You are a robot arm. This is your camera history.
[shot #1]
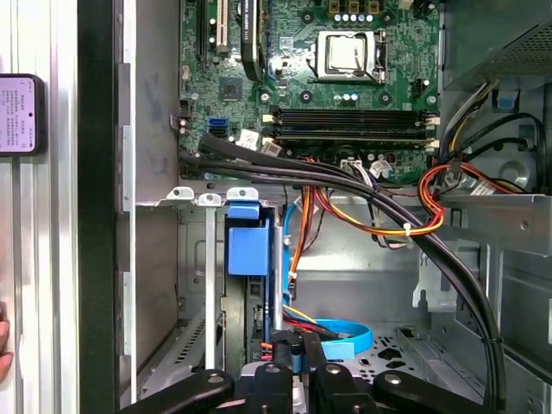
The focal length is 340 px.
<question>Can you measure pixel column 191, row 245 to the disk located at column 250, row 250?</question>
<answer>approx 17.0cm</answer>
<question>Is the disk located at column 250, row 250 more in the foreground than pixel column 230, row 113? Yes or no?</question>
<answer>yes</answer>
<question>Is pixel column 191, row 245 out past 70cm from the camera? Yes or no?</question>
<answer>no</answer>
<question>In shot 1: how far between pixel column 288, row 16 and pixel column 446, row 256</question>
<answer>roughly 25.3cm</answer>
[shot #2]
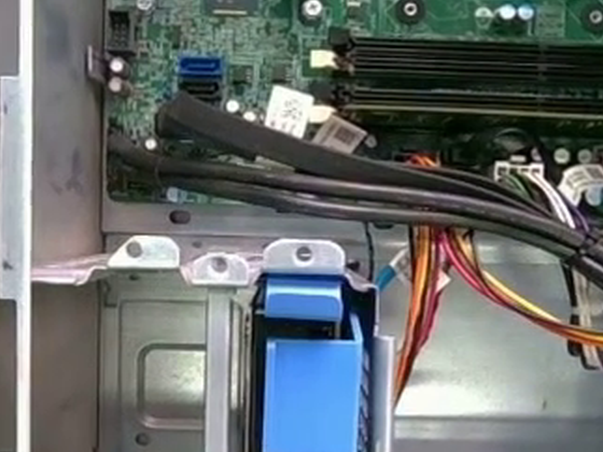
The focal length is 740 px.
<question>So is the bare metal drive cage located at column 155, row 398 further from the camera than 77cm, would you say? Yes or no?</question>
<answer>no</answer>
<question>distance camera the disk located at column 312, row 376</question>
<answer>15.8cm, roughly.</answer>
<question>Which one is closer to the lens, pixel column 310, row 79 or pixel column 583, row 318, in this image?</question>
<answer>Pixel column 583, row 318 is closer.</answer>
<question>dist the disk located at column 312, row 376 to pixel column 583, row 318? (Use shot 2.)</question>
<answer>approx 13.0cm</answer>
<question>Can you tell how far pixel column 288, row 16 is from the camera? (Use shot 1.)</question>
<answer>Roughly 31.8cm from the viewpoint.</answer>
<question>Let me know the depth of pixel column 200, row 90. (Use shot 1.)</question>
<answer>Close to 32.1cm.</answer>
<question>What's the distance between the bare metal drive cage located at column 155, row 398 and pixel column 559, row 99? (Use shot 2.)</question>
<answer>That's roughly 20.4cm.</answer>
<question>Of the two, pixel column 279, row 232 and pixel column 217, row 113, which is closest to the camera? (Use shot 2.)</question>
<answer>The nearer one is pixel column 217, row 113.</answer>
